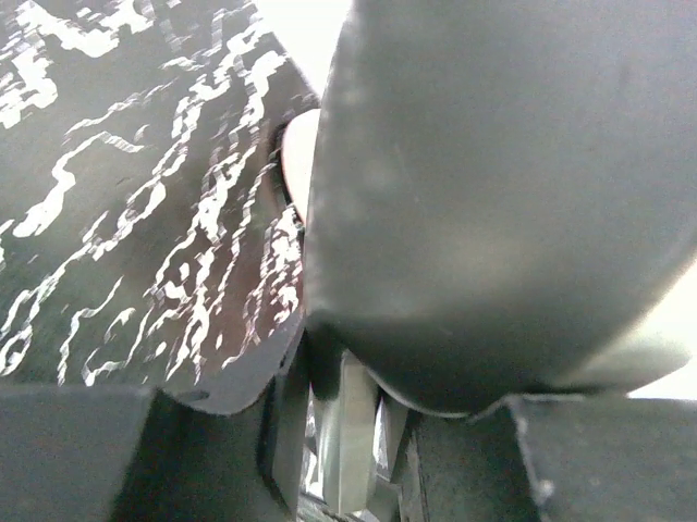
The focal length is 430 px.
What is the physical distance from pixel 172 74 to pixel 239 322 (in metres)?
0.238

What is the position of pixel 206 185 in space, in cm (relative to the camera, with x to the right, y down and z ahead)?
(-13.5, -7.5, 39.8)

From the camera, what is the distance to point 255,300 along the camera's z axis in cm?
42.8

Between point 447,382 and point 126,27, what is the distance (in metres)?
0.414

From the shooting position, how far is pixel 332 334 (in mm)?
88

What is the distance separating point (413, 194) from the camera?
6.3cm

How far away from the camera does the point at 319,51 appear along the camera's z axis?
22.66 inches

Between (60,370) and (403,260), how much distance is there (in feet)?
0.919

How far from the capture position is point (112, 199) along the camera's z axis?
313 millimetres

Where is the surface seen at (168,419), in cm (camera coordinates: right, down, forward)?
(-1.7, 1.4, 3.8)

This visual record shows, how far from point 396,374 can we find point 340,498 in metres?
0.065

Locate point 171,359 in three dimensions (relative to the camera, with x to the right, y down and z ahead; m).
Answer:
(-0.140, 0.074, 0.331)

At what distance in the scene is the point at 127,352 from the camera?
30.1cm

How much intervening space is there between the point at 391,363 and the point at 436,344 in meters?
0.012

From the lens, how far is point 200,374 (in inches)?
13.84

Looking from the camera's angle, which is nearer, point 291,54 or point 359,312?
point 359,312

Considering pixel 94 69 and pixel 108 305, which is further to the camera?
pixel 94 69

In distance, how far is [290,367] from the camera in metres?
0.090

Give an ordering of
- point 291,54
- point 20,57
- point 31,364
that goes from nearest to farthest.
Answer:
point 31,364, point 20,57, point 291,54

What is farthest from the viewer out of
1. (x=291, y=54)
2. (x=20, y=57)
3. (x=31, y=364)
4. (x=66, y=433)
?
(x=291, y=54)

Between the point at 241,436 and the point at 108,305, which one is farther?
the point at 108,305

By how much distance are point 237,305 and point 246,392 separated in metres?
0.343

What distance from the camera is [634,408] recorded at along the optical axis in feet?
0.123
